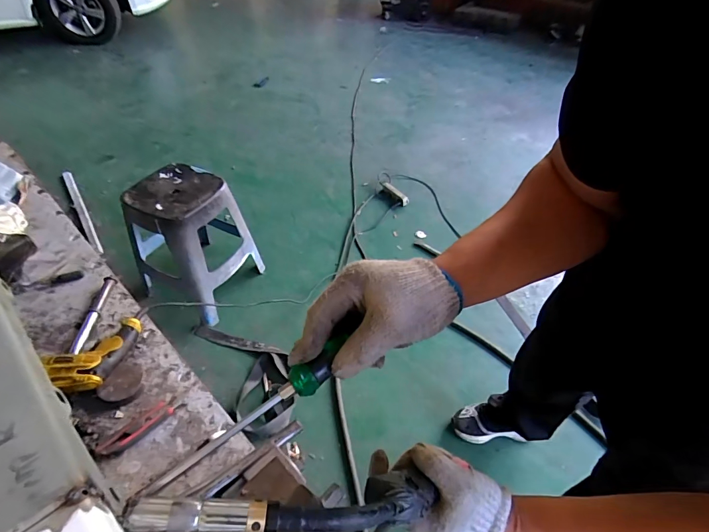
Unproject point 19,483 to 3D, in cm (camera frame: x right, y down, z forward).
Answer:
(-21.0, 13.6, 24.5)

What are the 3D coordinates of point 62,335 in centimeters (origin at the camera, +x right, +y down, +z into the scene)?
(-63.5, 15.0, 84.6)

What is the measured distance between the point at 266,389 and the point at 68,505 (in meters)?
1.135

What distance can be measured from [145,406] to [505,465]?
1.041 metres

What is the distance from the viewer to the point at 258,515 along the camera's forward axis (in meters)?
0.292

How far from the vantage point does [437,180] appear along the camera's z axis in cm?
222.9

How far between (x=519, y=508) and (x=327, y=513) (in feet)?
0.698

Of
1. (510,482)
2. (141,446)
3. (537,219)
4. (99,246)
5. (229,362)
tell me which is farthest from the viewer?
(99,246)

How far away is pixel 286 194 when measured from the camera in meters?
2.106

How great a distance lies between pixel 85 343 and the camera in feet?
2.687

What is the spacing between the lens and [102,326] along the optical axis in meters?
0.871

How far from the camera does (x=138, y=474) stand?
663mm

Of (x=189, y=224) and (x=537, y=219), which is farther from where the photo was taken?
(x=189, y=224)

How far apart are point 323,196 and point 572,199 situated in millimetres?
1816

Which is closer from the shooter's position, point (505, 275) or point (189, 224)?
point (505, 275)

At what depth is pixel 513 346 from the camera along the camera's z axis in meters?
1.493

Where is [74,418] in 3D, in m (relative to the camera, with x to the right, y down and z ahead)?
(-0.517, 0.282, 0.720)

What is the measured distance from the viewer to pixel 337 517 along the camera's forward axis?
307 mm

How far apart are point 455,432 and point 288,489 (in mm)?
915

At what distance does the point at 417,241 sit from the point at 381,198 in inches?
14.15

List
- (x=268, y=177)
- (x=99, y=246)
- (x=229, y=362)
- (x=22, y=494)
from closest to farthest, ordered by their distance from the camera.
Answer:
1. (x=22, y=494)
2. (x=229, y=362)
3. (x=99, y=246)
4. (x=268, y=177)

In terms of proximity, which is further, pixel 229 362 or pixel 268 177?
pixel 268 177

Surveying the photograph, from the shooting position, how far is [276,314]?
1.538 metres
